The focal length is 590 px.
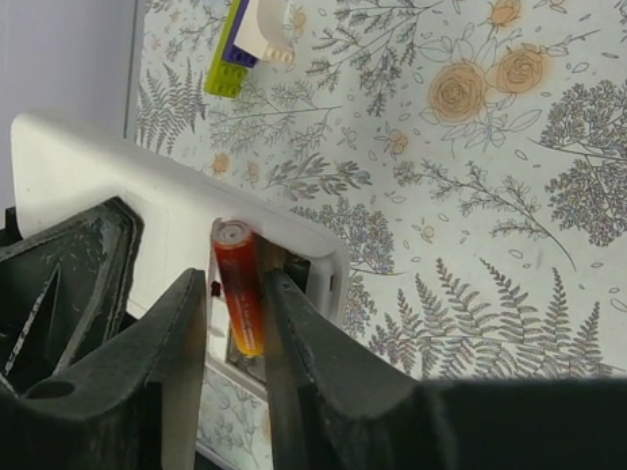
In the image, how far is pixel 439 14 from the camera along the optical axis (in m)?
0.397

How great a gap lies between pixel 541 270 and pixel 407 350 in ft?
0.348

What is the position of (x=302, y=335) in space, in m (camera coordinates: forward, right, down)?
(0.099, -0.002, 0.017)

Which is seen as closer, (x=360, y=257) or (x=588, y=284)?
(x=588, y=284)

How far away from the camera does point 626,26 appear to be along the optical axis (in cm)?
33.0

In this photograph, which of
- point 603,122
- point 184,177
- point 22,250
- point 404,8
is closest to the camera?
point 184,177

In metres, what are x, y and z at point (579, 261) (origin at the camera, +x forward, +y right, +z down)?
(0.348, 0.147, 0.014)

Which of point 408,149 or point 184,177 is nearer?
point 184,177

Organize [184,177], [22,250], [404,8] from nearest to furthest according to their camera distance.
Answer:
[184,177]
[22,250]
[404,8]

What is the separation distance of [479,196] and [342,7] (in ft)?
0.597

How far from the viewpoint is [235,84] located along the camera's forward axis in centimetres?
51.3

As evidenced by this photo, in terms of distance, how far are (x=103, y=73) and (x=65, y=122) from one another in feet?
1.850

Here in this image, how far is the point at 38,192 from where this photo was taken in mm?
193

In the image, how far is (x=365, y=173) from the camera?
437 mm

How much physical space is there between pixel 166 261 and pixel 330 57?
327 millimetres

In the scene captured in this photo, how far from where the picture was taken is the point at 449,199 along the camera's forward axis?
396 mm

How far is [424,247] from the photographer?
40.8 centimetres

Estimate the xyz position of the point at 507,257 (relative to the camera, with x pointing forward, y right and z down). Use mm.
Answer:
(373, 116, 13)

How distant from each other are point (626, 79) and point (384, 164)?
15.4 cm

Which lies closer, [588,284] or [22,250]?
[22,250]

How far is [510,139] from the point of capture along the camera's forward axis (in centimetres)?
37.0

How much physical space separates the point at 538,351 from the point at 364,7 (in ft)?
0.865

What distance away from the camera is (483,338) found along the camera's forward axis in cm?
38.4
